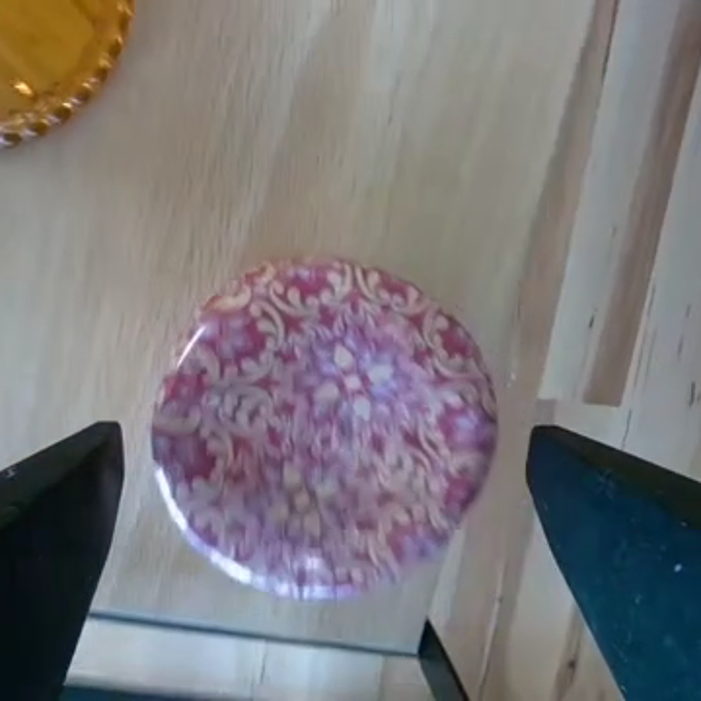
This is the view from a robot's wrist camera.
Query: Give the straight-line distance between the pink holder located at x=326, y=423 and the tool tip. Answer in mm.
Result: Approx. 10 mm
